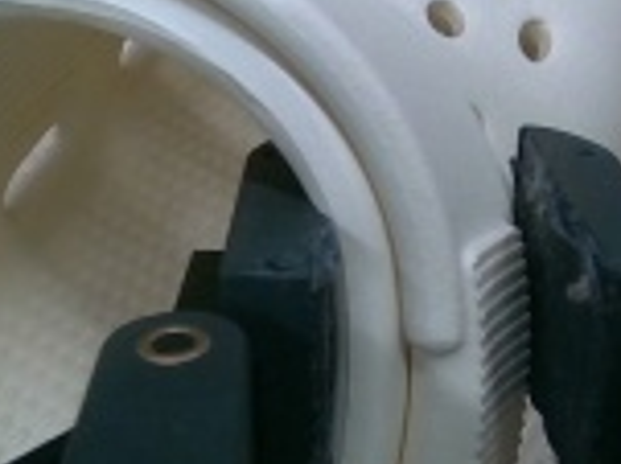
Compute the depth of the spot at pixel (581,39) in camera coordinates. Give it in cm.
Approximately 12 cm.
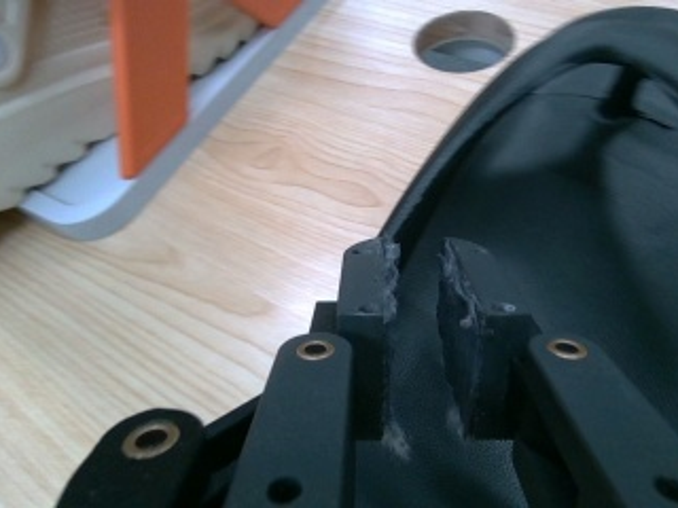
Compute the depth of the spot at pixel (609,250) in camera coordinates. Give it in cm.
Approximately 12 cm.
